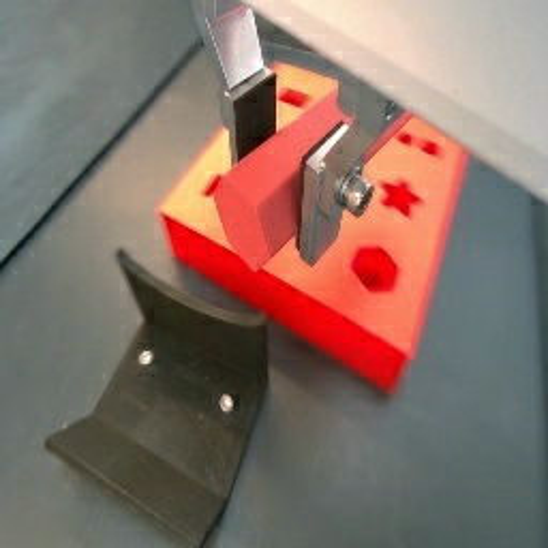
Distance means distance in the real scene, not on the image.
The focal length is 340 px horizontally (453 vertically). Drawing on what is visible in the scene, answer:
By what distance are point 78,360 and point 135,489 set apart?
4.78 inches

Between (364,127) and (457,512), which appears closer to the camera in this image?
(364,127)

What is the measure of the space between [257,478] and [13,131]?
37.2 cm

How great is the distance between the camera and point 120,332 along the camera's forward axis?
0.30 metres

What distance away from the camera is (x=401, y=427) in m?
0.26

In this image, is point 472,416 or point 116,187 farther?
point 116,187

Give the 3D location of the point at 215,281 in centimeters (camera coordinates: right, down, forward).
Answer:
(-5.1, 0.5, 32.2)

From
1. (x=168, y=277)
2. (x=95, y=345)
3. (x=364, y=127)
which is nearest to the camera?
(x=364, y=127)

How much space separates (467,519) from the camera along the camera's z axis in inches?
8.89

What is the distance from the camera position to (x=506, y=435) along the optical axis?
0.25 meters

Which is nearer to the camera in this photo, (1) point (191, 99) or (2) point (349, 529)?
(2) point (349, 529)

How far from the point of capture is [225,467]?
0.782 feet

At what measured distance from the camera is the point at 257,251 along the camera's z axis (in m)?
0.14

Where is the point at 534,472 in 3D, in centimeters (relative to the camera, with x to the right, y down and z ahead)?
(19.2, 10.7, 23.9)

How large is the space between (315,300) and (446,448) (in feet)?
0.42

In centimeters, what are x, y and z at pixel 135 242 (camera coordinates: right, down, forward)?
(-13.9, -2.5, 35.1)

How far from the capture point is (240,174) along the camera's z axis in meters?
0.13

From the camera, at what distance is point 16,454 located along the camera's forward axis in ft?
0.83

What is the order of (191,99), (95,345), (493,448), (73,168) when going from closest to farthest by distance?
(493,448) → (95,345) → (73,168) → (191,99)

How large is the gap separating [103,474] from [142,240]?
0.19 metres

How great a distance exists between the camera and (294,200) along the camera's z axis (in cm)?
13.4

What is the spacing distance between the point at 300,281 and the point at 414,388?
0.375 feet

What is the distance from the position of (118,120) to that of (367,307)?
1.215 ft
